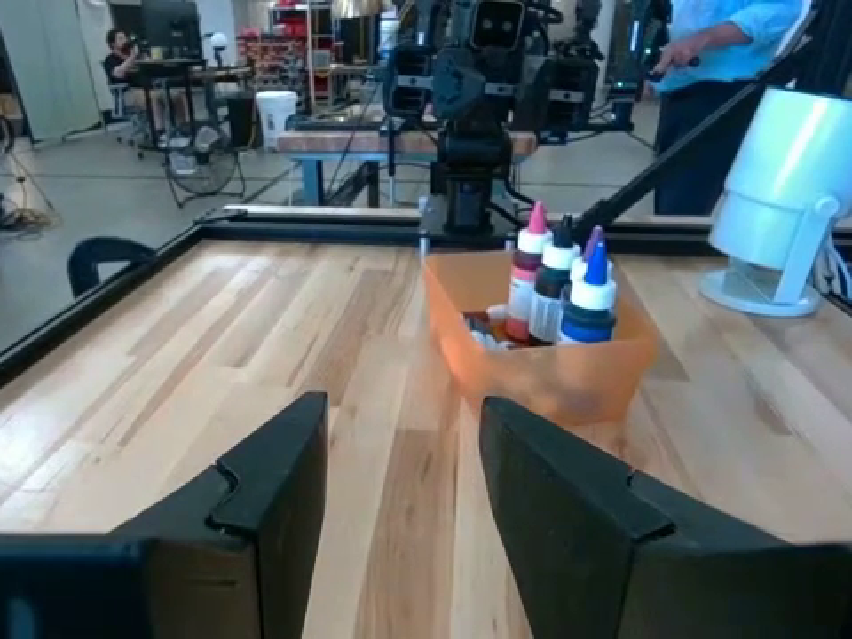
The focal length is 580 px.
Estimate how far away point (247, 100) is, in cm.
466.0
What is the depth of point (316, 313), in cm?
55.9
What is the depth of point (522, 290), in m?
0.489
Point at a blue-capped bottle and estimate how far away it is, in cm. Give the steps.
Location: (590, 304)
Opposite edges: (586, 343), (591, 254)
Span in the image = sqrt((591 - 586)^2 + (343 - 254)^2) = 89 px
Actual span: about 5.8 cm
Distance from the camera = focal length * actual span / span in the image = 580 * 5.8 / 89 = 37.8 cm
